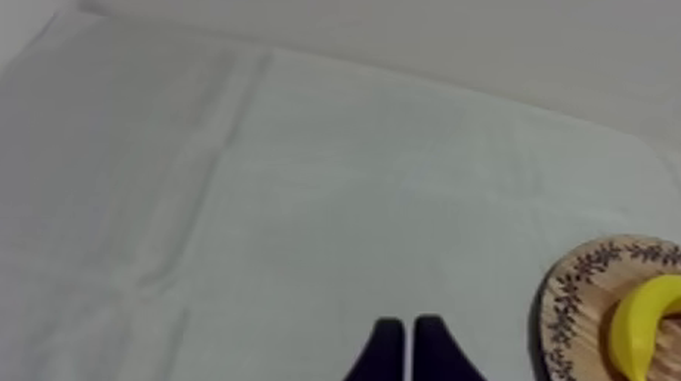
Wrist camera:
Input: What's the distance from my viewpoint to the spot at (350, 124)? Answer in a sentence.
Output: That's 0.559 m.
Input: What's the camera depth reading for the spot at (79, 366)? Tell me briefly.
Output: Approximately 0.287 m.
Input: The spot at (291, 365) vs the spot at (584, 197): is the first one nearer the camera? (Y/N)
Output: Y
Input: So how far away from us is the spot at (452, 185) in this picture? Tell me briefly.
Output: 0.510 m.
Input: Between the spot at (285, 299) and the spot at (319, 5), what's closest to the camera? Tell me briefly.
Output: Looks like the spot at (285, 299).
